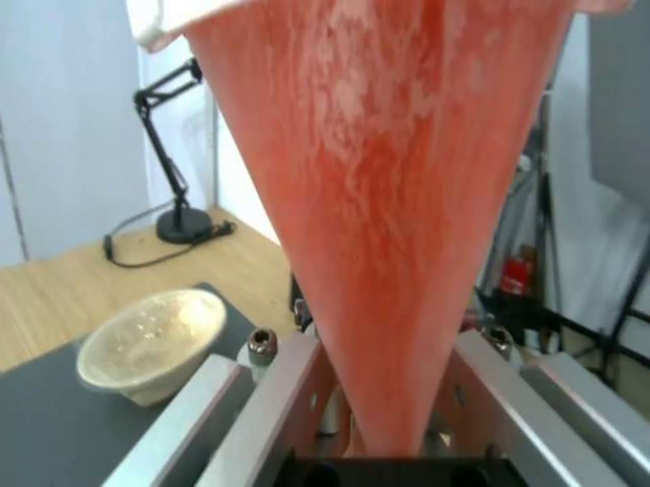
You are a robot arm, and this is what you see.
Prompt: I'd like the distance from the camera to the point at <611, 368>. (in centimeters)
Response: Maybe 175 centimeters.

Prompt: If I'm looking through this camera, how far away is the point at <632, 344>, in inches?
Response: 76 inches from the camera.

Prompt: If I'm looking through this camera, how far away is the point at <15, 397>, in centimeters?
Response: The point at <15, 397> sits about 46 centimeters away.

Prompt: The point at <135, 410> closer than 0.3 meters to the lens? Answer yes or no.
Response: No.

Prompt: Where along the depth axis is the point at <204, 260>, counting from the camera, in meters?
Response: Looks like 0.78 meters.

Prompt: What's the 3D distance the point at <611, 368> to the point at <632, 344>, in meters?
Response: 0.32 meters or so.

